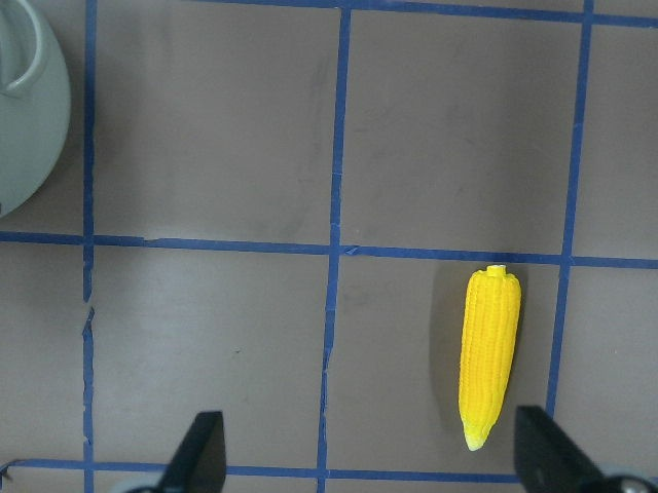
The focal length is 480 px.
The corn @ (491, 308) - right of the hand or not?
yes

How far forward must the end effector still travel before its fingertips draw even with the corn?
around 28.3 cm

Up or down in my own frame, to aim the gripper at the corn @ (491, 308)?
down

